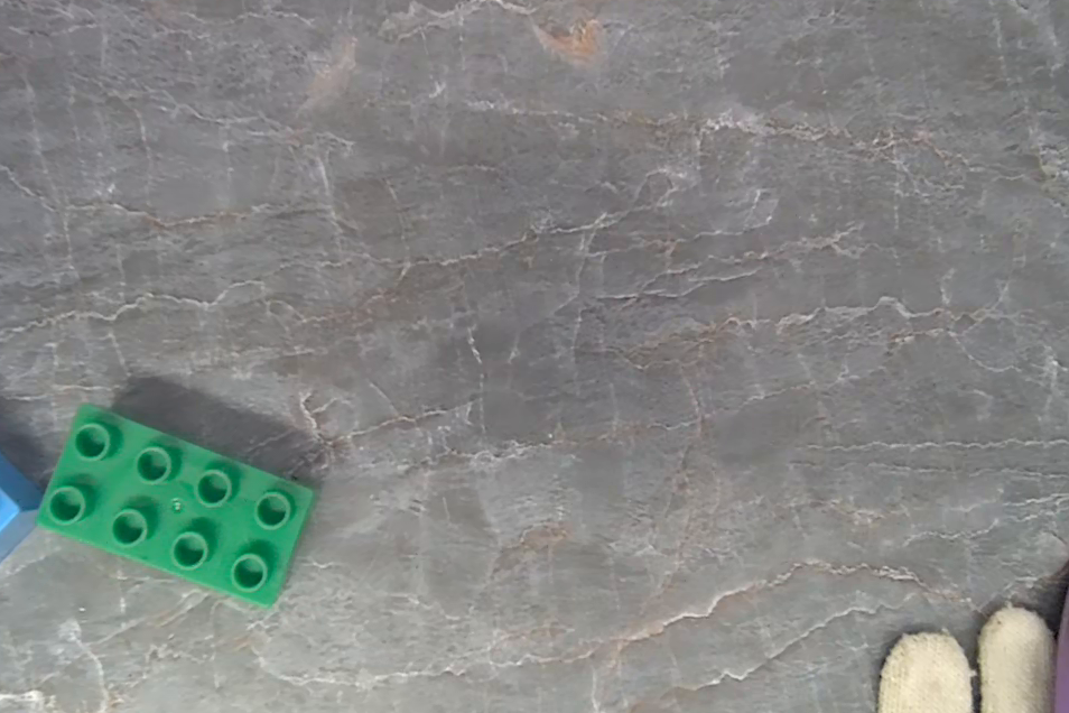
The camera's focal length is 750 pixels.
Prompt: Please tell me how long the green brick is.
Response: 0.064 metres

